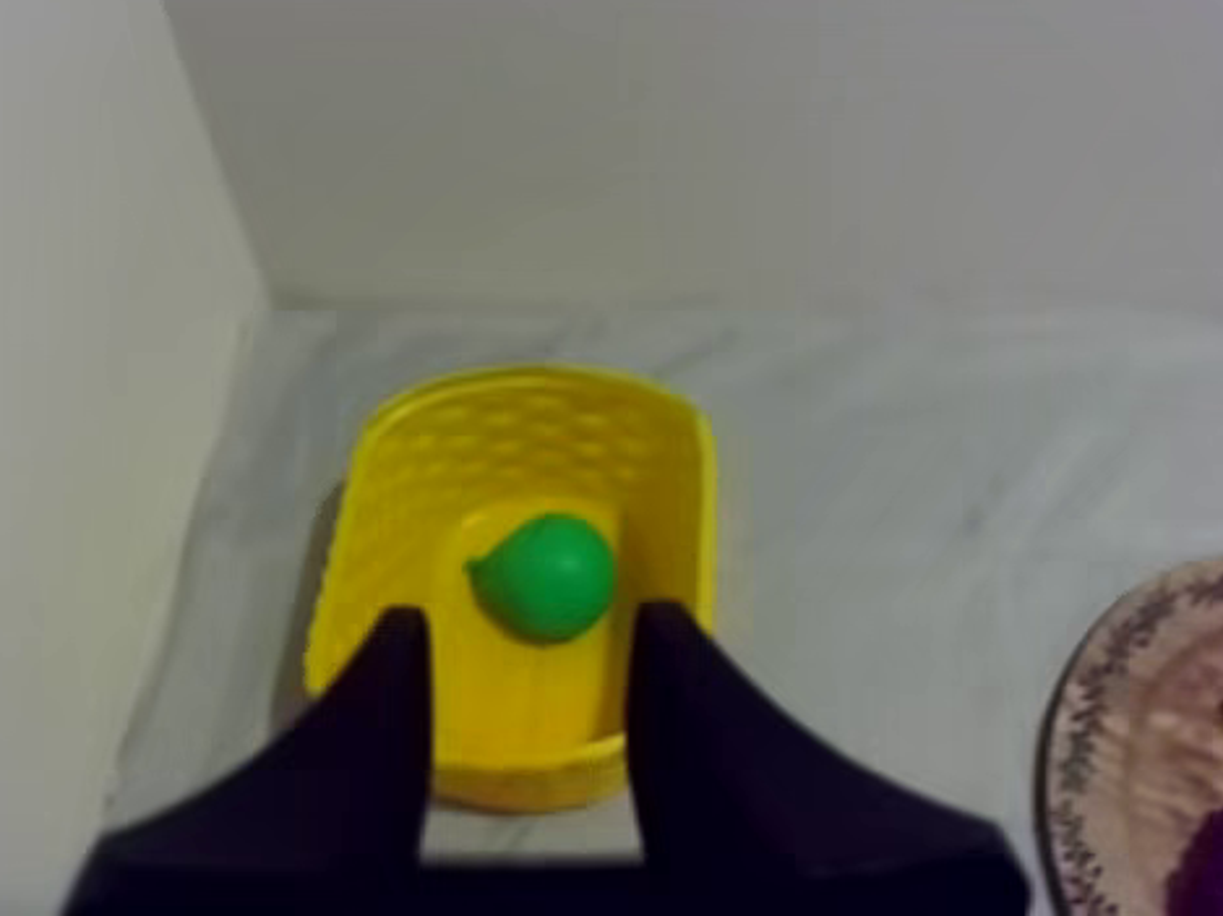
Estimate the pear @ (543, 575)'s real width, not how big it looks in the image. In cm, please. Tell me briefly.
Answer:
To grasp the pear @ (543, 575), the gripper must open about 7.8 cm.
The pear @ (543, 575) — depth (cm)? Tell me briefly.
Answer:
The distance between the lens and the pear @ (543, 575) is 55.8 cm.
How far would I have to move to get from the pear @ (543, 575) to the basket @ (515, 418) in a straight line (cm)? Tell me briefly.
Answer:
The distance of the pear @ (543, 575) from the basket @ (515, 418) is about 9.7 cm.
